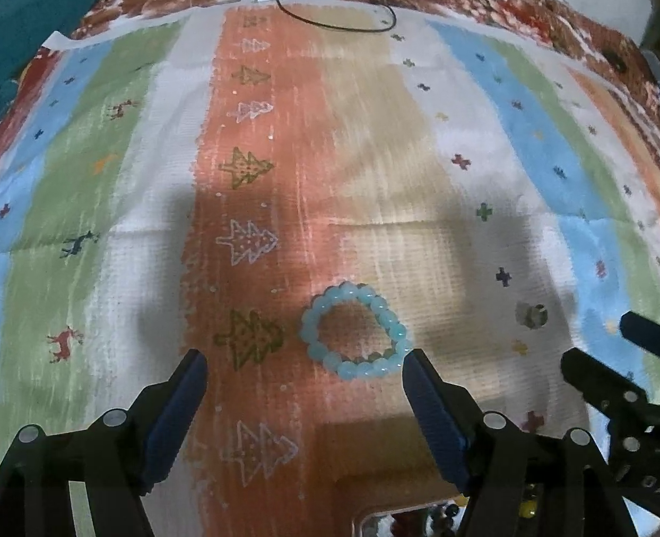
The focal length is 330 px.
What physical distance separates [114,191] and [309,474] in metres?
0.25

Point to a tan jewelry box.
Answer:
(355, 522)

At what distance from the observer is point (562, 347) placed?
8.17 inches

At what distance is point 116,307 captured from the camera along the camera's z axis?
181mm

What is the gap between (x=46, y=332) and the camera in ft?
0.55

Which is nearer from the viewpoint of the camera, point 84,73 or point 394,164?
point 394,164

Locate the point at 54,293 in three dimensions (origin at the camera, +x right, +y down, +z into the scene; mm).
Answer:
(-204, 18, 178)

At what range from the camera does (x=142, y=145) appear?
0.24 m

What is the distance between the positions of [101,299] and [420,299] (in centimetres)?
21.9

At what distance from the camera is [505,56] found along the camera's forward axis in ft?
1.32

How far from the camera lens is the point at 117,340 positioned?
0.17 meters

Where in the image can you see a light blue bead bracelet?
[312,331]

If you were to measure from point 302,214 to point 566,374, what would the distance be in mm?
194

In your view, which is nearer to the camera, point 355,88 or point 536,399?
point 536,399

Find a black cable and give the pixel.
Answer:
(334,27)

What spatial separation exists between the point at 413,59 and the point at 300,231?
292 mm

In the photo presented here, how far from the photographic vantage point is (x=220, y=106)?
0.869ft

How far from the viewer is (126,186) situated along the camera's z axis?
22.0 cm

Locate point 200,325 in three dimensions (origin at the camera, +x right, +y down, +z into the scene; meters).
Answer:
(-0.078, 0.035, 0.185)

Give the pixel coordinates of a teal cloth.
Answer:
[17,34]

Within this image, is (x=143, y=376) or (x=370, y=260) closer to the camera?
(x=143, y=376)

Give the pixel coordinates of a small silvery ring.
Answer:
[531, 315]
